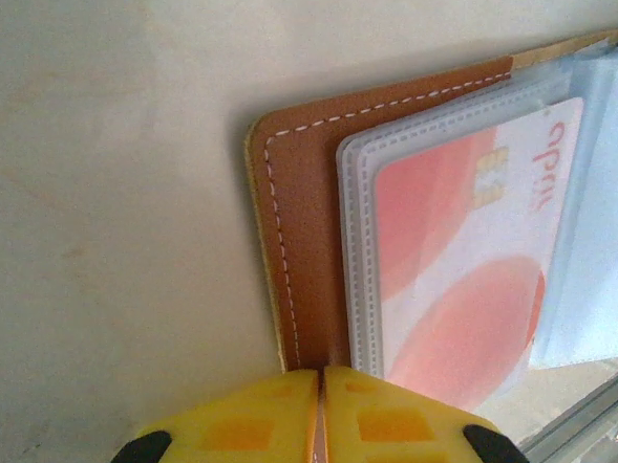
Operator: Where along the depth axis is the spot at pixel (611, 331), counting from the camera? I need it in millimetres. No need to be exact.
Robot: 138 mm from the camera.
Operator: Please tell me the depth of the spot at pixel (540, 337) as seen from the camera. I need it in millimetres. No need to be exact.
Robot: About 132 mm from the camera.
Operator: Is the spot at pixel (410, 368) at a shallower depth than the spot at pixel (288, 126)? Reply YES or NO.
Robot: NO
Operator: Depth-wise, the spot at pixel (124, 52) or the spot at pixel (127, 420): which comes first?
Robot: Should be the spot at pixel (124, 52).
